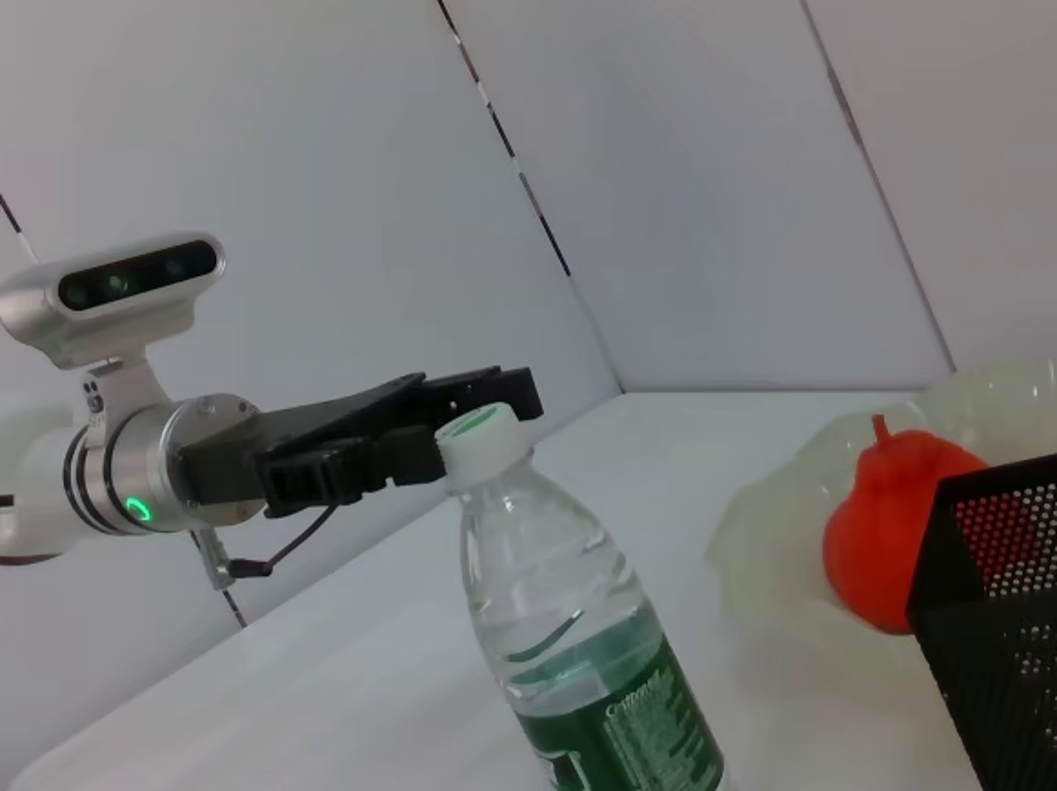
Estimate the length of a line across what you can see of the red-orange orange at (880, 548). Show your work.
Physical size ≈ 8.3 cm
Edges: (852, 611), (932, 434)
Apparent size = √((932 − 852)² + (611 − 434)²) = 194 px
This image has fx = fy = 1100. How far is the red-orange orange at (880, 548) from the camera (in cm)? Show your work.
Distance from the camera = focal length × physical size ÷ apparent size = 1100 × 8.3 ÷ 194 = 47.1 cm
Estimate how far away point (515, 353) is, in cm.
100.6
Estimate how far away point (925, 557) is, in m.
0.30
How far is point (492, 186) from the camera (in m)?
0.99
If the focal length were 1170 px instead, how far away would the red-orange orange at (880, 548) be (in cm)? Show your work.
Distance from the camera = focal length × physical size ÷ apparent size = 1170 × 8.3 ÷ 194 = 50.1 cm
